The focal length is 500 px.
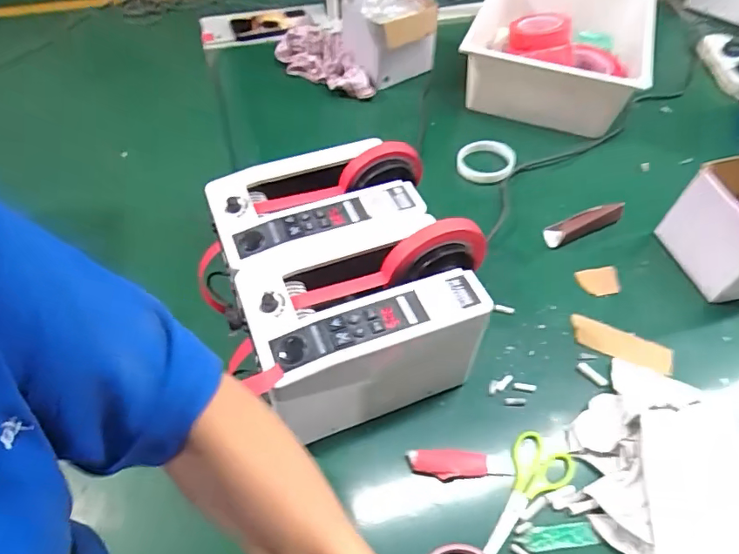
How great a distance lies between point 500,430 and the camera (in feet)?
1.72

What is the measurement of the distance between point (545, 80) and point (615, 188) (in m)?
0.20

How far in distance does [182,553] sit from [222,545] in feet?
0.30

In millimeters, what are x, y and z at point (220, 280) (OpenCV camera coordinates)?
(-173, 4, 581)

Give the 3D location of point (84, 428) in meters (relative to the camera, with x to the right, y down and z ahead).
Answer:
(-0.151, 0.080, 0.264)

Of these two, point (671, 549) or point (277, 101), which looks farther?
point (277, 101)

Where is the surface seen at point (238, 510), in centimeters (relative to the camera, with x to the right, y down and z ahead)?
(-7.3, 12.9, 27.5)

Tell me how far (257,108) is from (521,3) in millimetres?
559

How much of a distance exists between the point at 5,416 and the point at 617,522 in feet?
1.59

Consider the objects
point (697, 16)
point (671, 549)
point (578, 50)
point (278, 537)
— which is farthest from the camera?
point (697, 16)

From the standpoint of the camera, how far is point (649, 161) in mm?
793

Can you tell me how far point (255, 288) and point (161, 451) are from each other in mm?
192

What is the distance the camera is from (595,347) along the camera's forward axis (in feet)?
1.92

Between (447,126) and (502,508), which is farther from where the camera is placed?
(447,126)

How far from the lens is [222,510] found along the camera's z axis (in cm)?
28.2

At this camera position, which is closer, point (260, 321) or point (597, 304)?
point (260, 321)

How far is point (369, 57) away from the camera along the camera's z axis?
886mm

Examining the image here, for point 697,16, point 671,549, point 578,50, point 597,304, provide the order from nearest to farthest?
point 671,549, point 597,304, point 578,50, point 697,16

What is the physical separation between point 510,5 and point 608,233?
0.53 m

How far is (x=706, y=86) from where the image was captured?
37.36 inches

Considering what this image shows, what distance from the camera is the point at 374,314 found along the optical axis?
437mm

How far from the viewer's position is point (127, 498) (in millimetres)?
1230

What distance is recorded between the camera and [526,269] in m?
0.66
